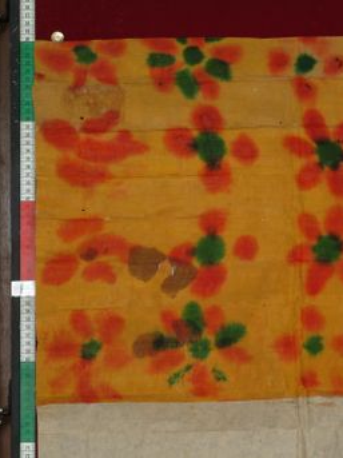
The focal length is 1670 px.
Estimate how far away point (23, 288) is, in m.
2.087
